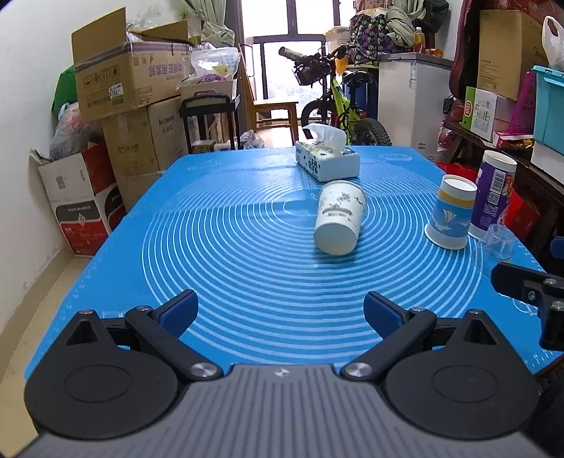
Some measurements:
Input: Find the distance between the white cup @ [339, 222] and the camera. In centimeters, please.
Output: It's about 26.7 centimeters away.
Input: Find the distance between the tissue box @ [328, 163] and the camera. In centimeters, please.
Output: It's about 44.2 centimeters away.
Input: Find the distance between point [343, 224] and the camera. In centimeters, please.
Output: It's about 26.5 centimeters away.
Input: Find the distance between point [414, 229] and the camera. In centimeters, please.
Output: It's about 32.5 centimeters away.
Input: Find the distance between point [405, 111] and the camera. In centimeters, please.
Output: It's about 127.2 centimeters away.
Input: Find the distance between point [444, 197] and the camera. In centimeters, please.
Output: It's about 27.3 centimeters away.
